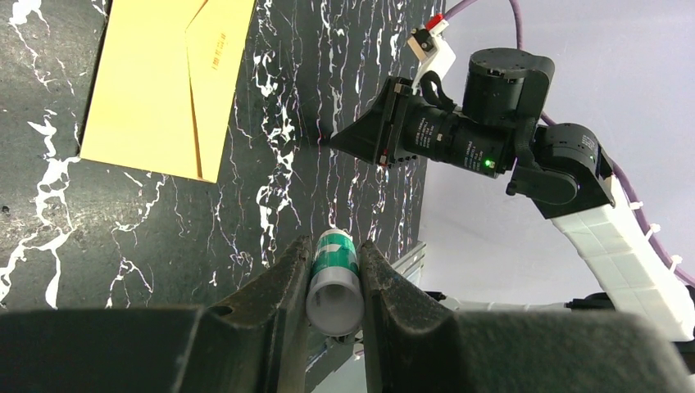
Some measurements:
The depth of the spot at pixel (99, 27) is 22 centimeters.
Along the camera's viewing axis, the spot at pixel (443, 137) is 37 centimeters out.
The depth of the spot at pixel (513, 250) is 79 centimeters.
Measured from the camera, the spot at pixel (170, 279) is 30 centimeters away.
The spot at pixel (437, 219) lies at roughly 86 centimeters from the camera.
